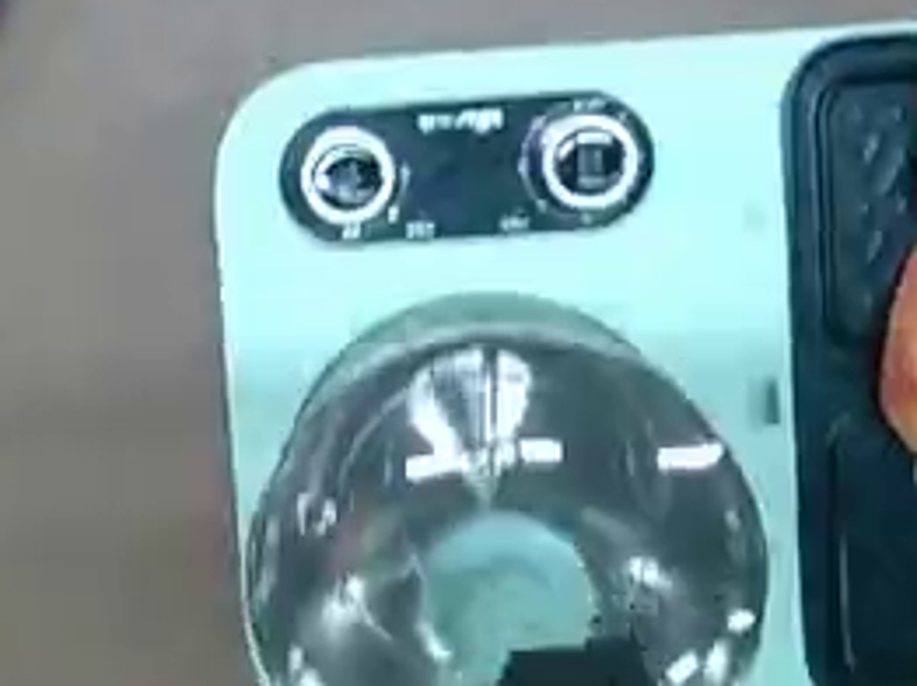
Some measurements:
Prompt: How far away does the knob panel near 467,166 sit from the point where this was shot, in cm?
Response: Estimated at 49.1 cm.

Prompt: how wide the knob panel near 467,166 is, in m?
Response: Around 0.049 m across.

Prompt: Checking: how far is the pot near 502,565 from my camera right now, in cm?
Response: It's roughly 38.6 cm from the lens.

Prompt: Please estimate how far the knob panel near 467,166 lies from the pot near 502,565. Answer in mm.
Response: Just about 159 mm.

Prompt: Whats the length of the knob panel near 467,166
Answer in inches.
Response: 5.3 in.

